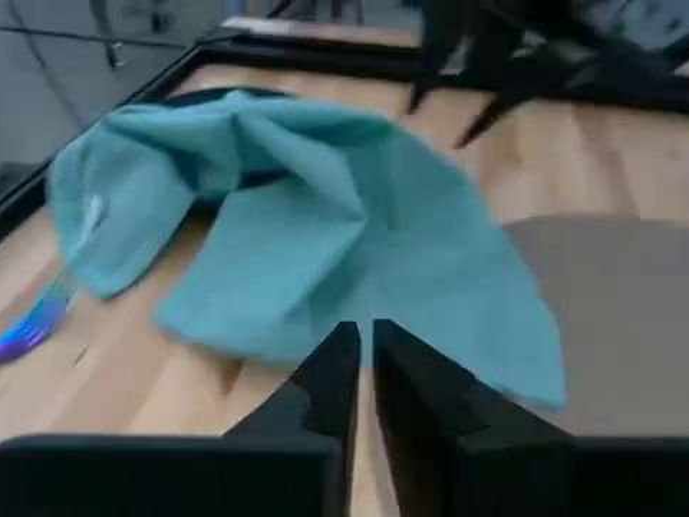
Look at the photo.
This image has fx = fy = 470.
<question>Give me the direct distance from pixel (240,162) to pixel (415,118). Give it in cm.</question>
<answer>About 24.8 cm apart.</answer>
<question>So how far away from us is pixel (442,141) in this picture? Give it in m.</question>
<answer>Around 0.472 m.</answer>
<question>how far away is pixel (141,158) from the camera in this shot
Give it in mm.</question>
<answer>Roughly 335 mm from the viewpoint.</answer>
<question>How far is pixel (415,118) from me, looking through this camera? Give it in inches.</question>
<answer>Maybe 19.9 in.</answer>
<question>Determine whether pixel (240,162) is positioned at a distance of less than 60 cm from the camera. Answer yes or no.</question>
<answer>yes</answer>
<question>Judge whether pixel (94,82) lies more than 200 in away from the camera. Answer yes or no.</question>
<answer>no</answer>
